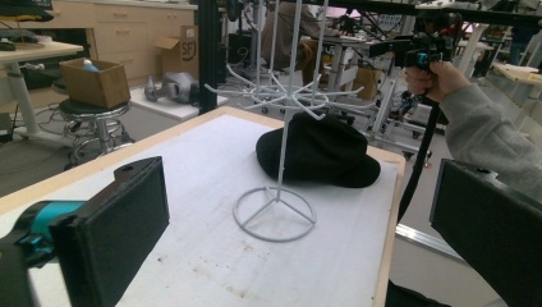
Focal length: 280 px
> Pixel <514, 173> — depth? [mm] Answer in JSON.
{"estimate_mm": 425}
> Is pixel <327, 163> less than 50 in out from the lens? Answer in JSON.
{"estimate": true}
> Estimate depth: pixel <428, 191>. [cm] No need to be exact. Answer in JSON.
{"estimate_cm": 192}
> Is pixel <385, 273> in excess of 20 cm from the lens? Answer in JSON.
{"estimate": true}
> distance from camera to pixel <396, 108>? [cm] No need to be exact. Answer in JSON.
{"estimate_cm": 298}
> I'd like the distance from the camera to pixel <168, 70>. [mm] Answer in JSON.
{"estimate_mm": 3213}
